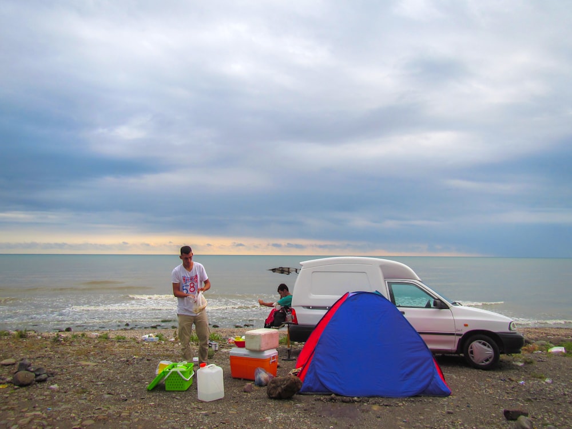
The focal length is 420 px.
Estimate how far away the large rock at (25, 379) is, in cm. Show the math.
Opposite edges: (12, 378), (35, 378)
Actual size ≈ 37.8 cm
Size in the image = 35 - 12 = 23 px
Depth = focal length × actual size / size in the image = 420 × 37.8 / 23 = 690.3 cm
